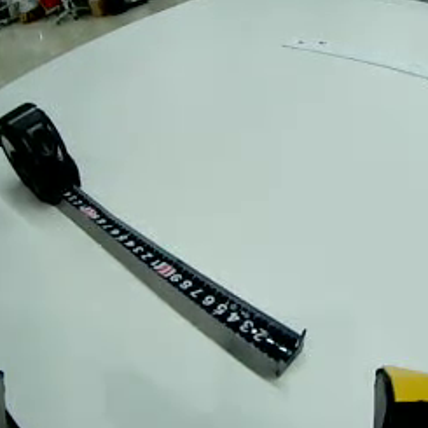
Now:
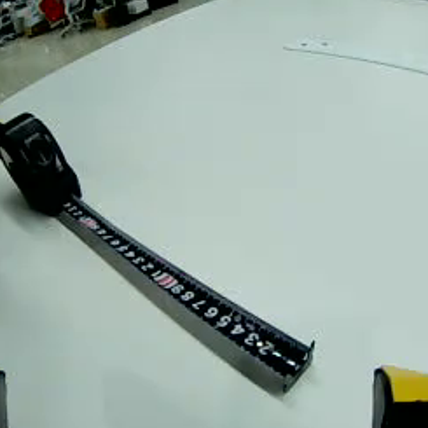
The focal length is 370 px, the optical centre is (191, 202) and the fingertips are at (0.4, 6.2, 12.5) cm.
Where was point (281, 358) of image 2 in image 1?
[274, 345]
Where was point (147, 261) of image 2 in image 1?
[146, 250]
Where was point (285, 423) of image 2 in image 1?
[278, 409]
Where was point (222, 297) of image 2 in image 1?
[219, 286]
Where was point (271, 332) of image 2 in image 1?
[265, 320]
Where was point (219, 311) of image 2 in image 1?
[215, 300]
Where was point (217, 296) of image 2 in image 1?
[214, 285]
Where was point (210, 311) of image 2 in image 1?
[207, 299]
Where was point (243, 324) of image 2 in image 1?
[239, 312]
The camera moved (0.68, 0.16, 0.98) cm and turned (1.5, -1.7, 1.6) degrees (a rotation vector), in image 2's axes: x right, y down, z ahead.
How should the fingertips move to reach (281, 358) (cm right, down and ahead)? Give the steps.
Same point in image 1: (274, 345)
Lens distortion: too large to triangulate
Depth by eye ≈ 17.2 cm
Right of the camera ≈ 4.5 cm
Down from the camera ≈ 7.9 cm
Offset = (right, down, depth) - fingertips = (4.5, 7.9, 17.2) - (0.4, 6.2, 12.5) = (4.1, 1.7, 4.7) cm
Would the fingertips close on that exact spot? no
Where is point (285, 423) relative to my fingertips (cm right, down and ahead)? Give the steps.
Same point in image 1: (278, 409)
Lens distortion: too large to triangulate
Depth by eye ≈ 15.7 cm
Right of the camera ≈ 4.7 cm
Down from the camera ≈ 11.1 cm
Offset = (right, down, depth) - fingertips = (4.7, 11.1, 15.7) - (0.4, 6.2, 12.5) = (4.3, 4.9, 3.2) cm
Would the fingertips close on that exact spot? no
